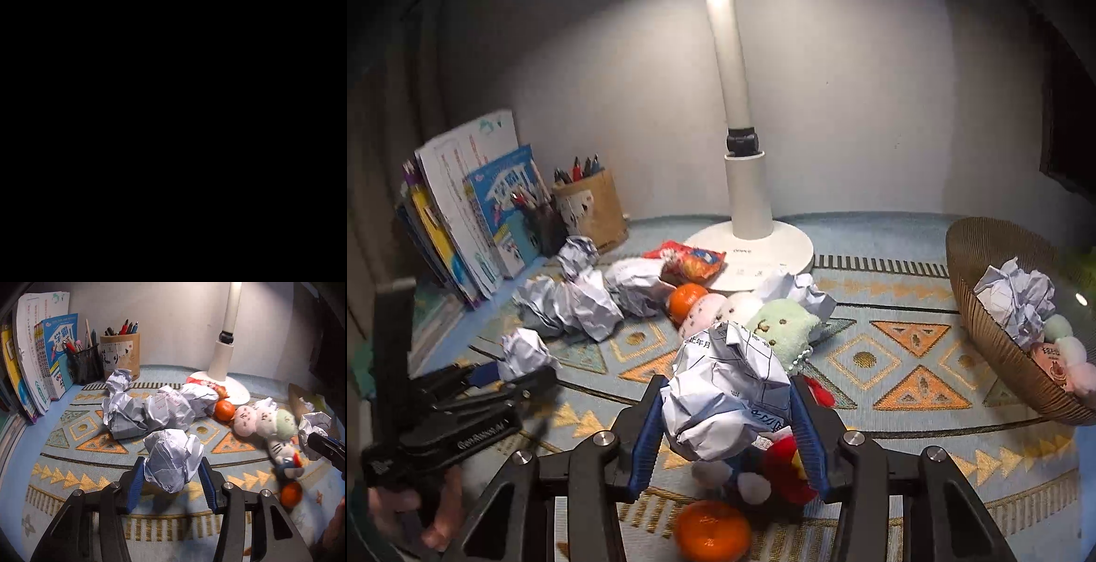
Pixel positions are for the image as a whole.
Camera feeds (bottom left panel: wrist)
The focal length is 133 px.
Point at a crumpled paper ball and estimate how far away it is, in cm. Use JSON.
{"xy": [172, 461], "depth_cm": 9.2}
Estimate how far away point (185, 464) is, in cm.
9.5
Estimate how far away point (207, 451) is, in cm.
18.1
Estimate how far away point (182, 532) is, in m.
0.104
